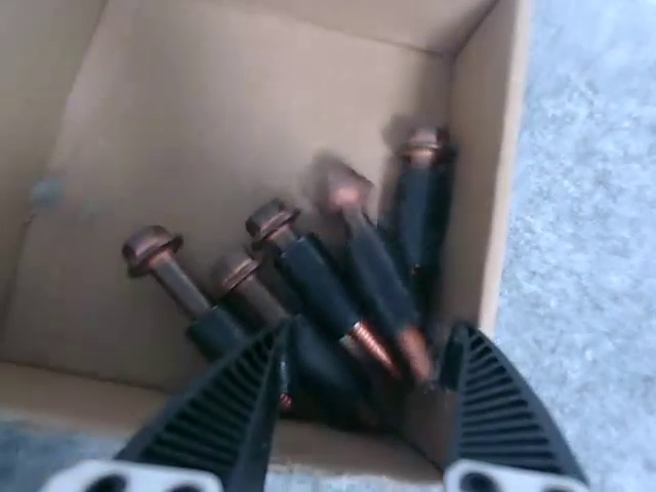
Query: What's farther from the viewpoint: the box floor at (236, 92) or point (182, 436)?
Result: Ranking the box floor at (236, 92) and point (182, 436) by depth, the farther comes out as the box floor at (236, 92).
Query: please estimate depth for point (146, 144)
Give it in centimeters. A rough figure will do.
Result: Point (146, 144) appears at a camera distance of 17 centimeters.
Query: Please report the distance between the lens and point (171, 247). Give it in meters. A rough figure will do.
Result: Relative to the camera, point (171, 247) sits at a depth of 0.15 meters.
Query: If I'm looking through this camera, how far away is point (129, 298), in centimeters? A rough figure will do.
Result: Point (129, 298) lies at roughly 16 centimeters from the camera.
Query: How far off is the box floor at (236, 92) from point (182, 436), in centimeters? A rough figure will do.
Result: Taking depth into account, point (182, 436) and the box floor at (236, 92) are 13 centimeters apart.
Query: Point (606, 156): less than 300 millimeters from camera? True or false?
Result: true
